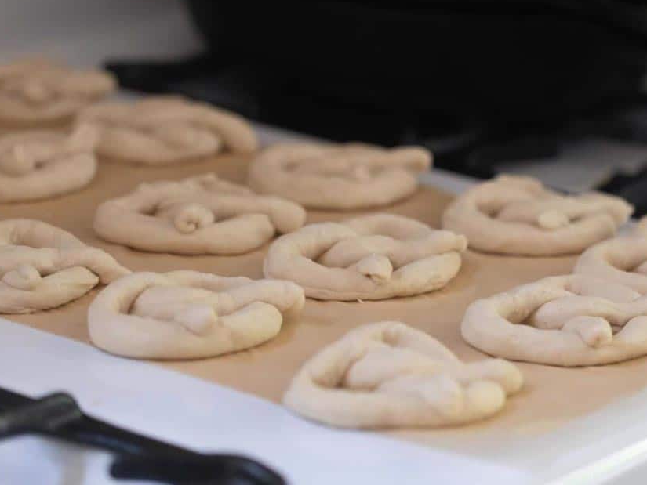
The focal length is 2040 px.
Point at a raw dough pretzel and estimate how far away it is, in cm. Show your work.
Location: (398, 382)
Opposite edges: (292, 380), (521, 385)
Size in the image = √((521 - 292)² + (385 - 380)²) = 229 px
Real size ≈ 8.5 cm
Depth = focal length · real size / size in the image = 2040 · 8.5 / 229 = 75.7 cm
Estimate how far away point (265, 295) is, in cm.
83.7
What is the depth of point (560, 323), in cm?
82.9
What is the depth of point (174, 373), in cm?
80.0
